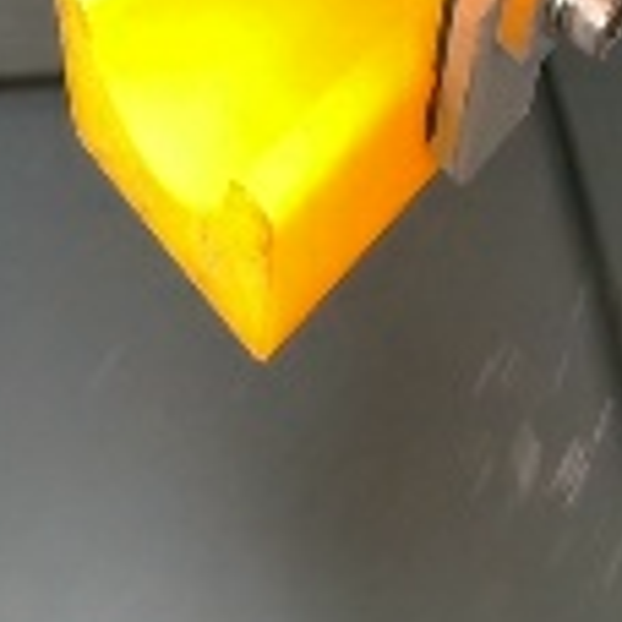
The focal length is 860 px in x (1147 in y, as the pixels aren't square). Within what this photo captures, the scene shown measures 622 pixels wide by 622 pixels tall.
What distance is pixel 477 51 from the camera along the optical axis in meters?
0.109

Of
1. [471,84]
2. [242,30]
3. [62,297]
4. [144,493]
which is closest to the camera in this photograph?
[471,84]

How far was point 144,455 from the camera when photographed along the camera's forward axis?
11.00 inches

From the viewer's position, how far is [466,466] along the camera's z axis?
28.3 cm

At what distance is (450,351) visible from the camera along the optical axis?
29.8cm

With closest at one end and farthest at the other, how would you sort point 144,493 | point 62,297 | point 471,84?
point 471,84 < point 144,493 < point 62,297

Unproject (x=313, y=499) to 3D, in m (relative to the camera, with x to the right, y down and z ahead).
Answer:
(0.001, 0.044, 0.277)

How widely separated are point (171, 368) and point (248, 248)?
0.181 m

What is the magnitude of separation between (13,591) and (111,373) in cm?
5.9

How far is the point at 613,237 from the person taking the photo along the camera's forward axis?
302 millimetres

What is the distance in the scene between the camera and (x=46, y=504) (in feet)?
0.891

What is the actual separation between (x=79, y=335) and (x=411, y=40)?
19.9 centimetres

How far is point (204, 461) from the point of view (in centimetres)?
27.9

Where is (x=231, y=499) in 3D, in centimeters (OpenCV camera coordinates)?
(-2.5, 4.4, 27.6)

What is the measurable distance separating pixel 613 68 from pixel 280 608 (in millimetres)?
189

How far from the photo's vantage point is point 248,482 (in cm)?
27.8

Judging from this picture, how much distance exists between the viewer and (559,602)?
0.883 feet

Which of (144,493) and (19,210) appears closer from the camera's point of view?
(144,493)

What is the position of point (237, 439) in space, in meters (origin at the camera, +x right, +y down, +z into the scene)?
(-0.024, 0.031, 0.283)

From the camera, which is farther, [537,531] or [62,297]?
[62,297]

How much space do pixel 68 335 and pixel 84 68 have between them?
174 millimetres

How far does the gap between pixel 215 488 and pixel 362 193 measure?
16.9 centimetres
